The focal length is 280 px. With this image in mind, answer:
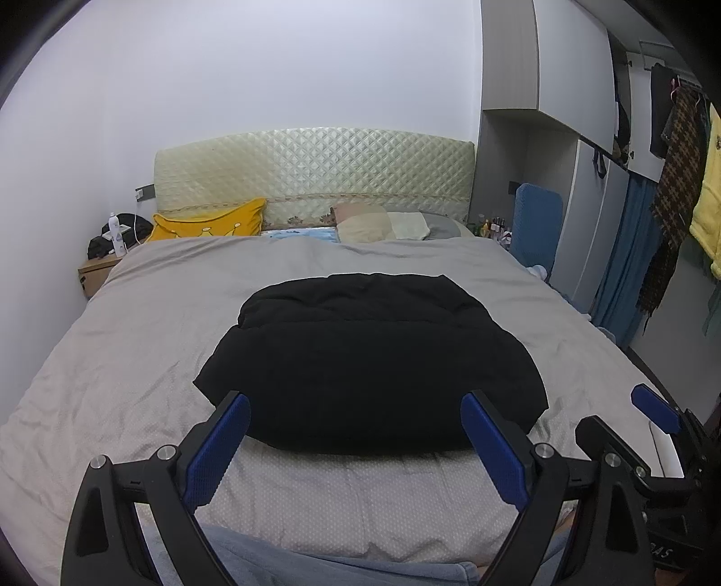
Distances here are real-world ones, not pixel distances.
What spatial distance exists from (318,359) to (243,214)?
1061 mm

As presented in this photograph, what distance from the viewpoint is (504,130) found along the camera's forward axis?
3.865 ft

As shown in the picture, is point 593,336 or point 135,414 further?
point 593,336

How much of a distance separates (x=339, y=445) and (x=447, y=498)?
0.162m

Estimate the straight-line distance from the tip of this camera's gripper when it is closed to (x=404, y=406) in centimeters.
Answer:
20.1

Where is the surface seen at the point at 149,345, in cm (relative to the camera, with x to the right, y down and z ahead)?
(-48.0, 7.2, 50.7)

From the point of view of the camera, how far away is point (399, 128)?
47.65 inches

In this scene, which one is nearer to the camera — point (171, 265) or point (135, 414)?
point (135, 414)

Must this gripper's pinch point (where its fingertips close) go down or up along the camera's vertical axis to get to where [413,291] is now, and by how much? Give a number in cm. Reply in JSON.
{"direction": "up", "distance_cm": 7.4}

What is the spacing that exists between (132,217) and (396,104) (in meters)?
1.603

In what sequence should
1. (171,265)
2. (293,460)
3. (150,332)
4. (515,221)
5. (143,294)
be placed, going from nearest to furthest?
(293,460) → (150,332) → (143,294) → (171,265) → (515,221)

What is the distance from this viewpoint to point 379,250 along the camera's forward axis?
976 millimetres

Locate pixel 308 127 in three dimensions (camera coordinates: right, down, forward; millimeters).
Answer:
(-246, -934, 1145)

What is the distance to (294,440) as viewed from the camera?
0.312m

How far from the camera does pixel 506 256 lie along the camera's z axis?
3.397 feet

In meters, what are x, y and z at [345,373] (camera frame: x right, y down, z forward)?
(-0.013, 0.068, 0.311)

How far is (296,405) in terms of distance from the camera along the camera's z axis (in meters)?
0.300

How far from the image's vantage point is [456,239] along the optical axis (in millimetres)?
1078

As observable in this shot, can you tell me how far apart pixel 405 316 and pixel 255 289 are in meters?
0.462

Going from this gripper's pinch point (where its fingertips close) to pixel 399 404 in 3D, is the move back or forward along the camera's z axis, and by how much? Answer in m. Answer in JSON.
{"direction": "forward", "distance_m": 0.178}

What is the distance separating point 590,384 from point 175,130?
1.962 m

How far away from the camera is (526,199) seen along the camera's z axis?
3.304 ft

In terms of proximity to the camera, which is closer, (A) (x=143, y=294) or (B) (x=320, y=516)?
(B) (x=320, y=516)

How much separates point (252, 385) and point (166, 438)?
0.707 feet

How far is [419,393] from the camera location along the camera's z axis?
31.4cm

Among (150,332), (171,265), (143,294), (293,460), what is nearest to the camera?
(293,460)

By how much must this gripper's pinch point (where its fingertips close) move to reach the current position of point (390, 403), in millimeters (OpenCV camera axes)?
(38, 68, 177)
